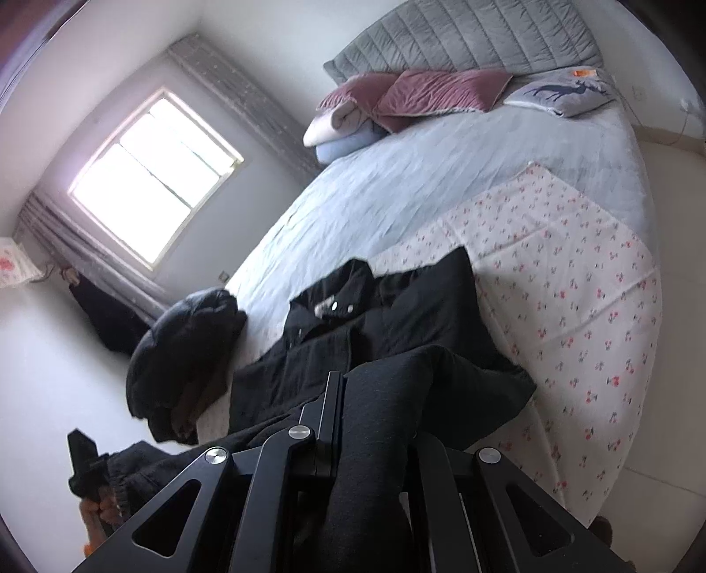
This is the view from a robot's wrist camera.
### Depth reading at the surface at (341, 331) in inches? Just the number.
18.8

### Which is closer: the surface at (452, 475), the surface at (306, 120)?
surface at (452, 475)

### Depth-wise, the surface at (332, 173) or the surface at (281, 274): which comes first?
surface at (281, 274)

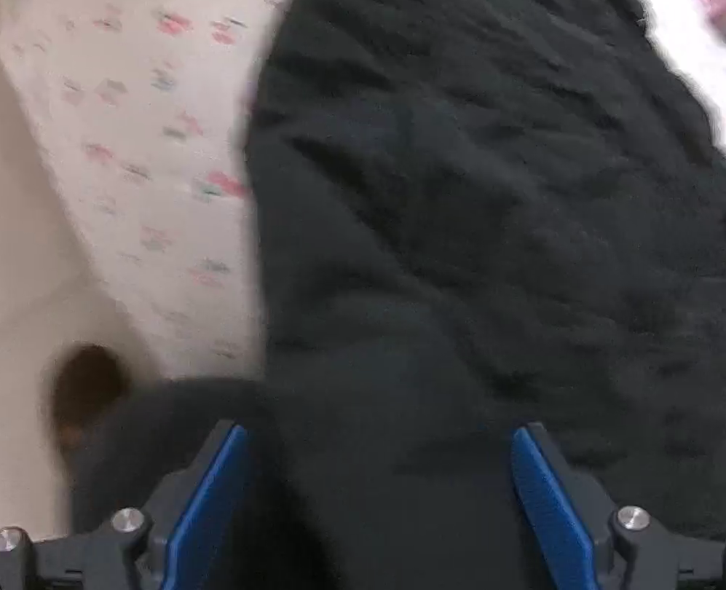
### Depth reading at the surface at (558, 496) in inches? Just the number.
3.2

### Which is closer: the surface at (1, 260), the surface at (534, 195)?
surface at (534, 195)

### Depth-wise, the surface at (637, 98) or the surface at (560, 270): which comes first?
surface at (560, 270)

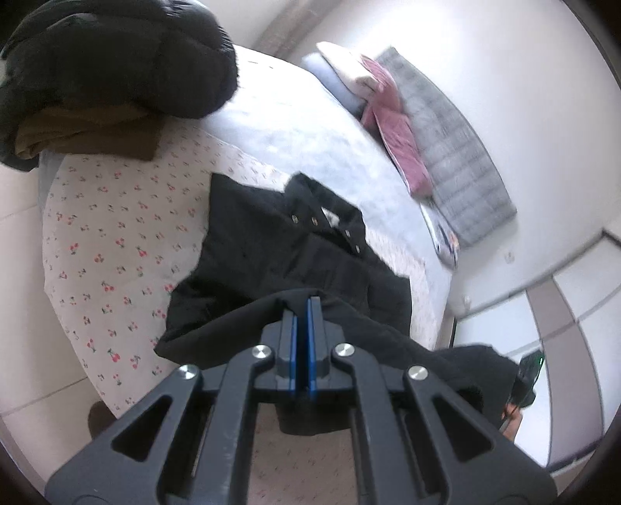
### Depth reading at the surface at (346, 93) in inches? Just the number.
52.0

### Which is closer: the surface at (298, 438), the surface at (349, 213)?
surface at (298, 438)

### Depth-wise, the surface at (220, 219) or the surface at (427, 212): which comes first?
surface at (220, 219)

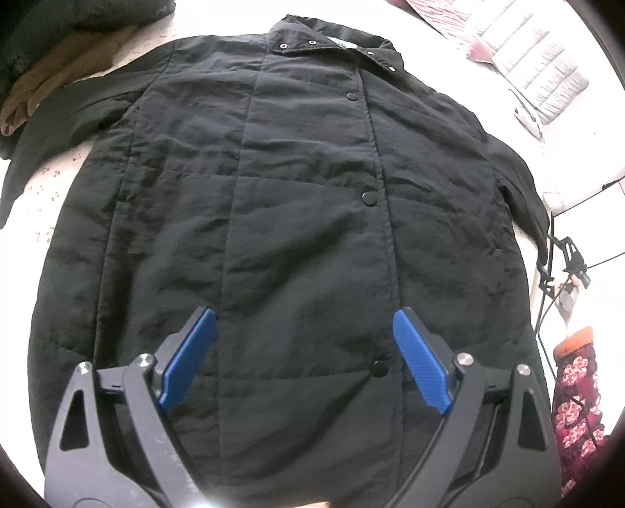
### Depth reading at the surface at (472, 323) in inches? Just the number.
8.5

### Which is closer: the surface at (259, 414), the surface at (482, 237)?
surface at (259, 414)

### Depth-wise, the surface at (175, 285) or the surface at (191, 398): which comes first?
surface at (191, 398)

